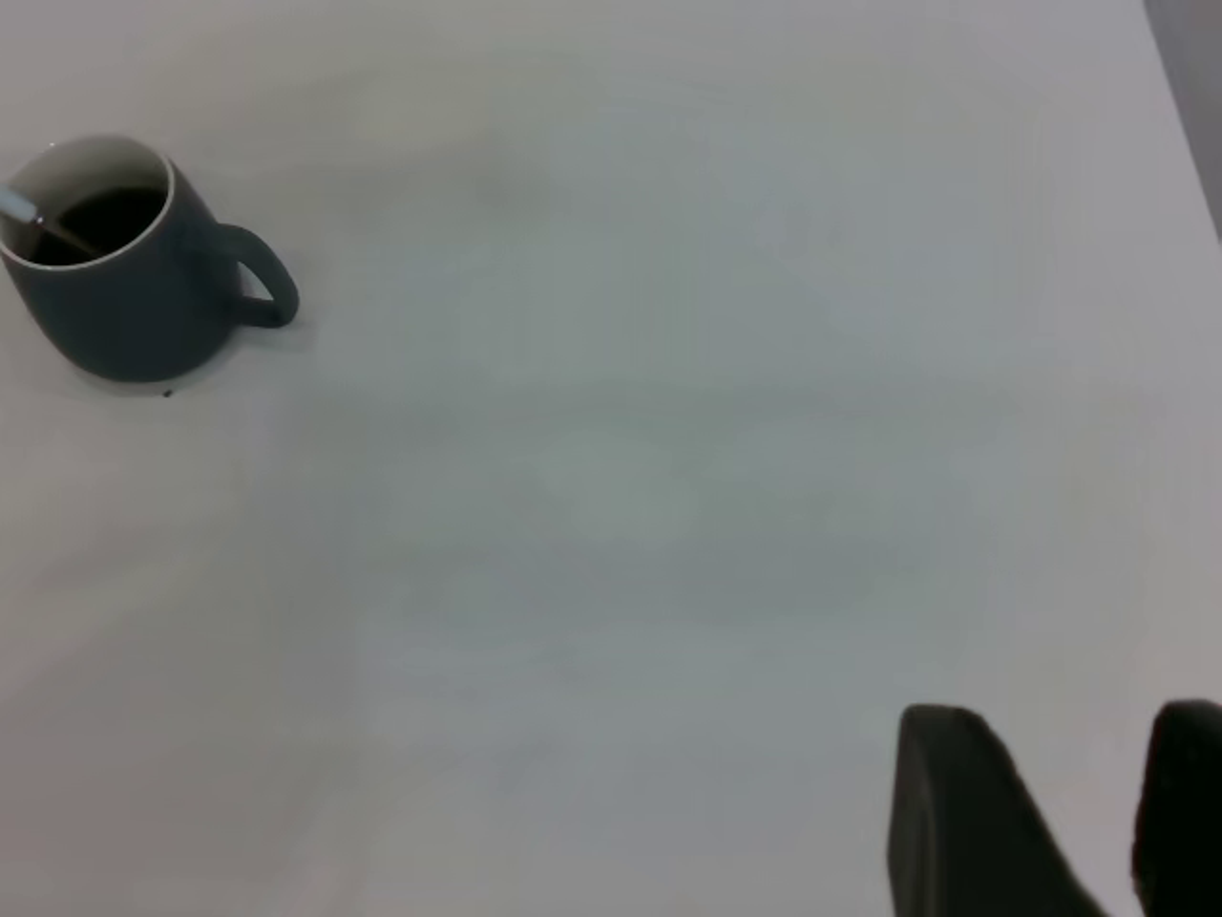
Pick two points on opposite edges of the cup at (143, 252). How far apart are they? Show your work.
Physical span ≈ 9.4 cm
Edges: (37, 323), (207, 210)
Apparent span = √((207 − 37)² + (323 − 210)²) = 204 px
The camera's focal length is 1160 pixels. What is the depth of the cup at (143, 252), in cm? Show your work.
Depth = focal length × physical span ÷ apparent span = 1160 × 9.4 ÷ 204 = 53.5 cm
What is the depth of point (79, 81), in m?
0.668
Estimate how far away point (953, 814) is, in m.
0.100
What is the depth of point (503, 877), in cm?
44.7
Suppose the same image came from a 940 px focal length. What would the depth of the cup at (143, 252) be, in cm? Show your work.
Depth = focal length × physical span ÷ apparent span = 940 × 9.4 ÷ 204 = 43.3 cm
